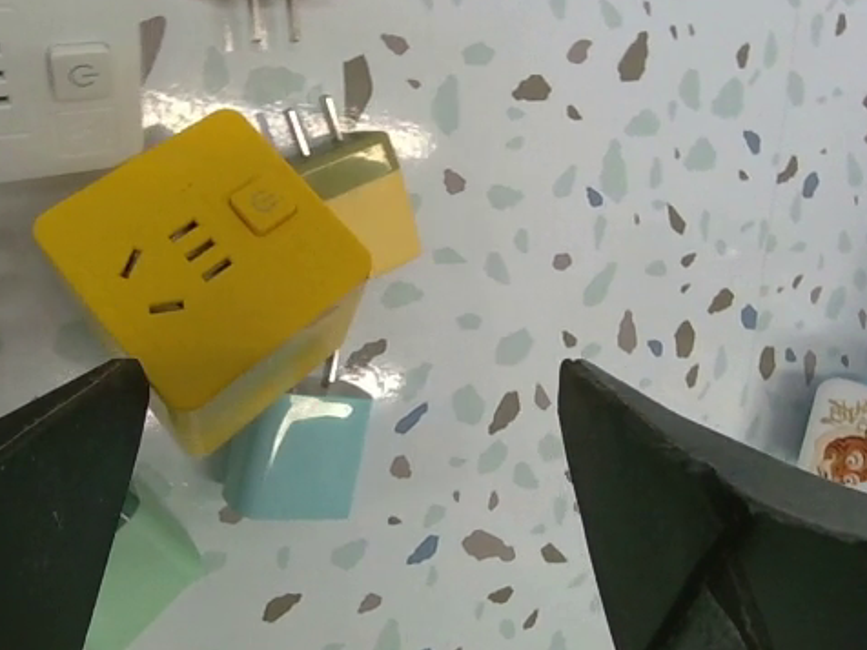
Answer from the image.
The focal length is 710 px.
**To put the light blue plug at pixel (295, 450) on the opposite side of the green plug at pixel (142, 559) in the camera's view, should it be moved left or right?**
left

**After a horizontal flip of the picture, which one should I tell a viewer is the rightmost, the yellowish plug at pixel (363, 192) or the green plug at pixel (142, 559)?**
the green plug

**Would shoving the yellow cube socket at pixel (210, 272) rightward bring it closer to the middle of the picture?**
yes

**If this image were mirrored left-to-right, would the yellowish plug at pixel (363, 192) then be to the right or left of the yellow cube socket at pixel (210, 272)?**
left

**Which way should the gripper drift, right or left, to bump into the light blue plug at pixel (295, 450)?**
left

